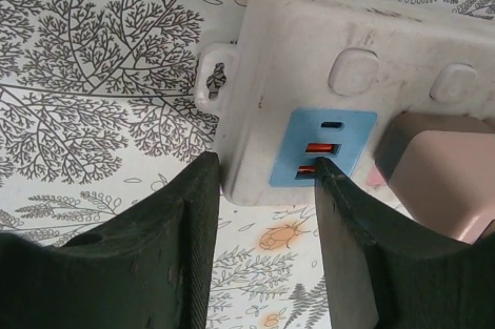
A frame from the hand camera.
The estimated depth of the white power strip at (316,47) from the camera is 12.1 centimetres.
To line the gripper up with the white power strip at (316,47), it needs to move 1.4 centimetres to the right.
